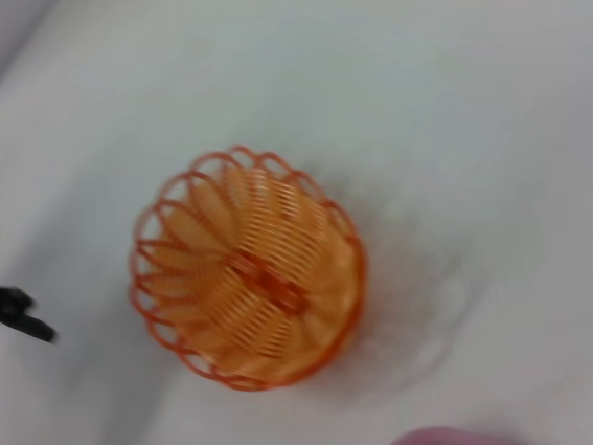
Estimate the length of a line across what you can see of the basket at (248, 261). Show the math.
Physical span ≈ 11.9 cm
Opposite edges: (170, 349), (325, 194)
Span in the image = √((325 − 170)² + (349 − 194)²) = 219 px
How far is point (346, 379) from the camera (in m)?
0.326
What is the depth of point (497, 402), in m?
0.280
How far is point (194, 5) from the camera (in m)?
0.584
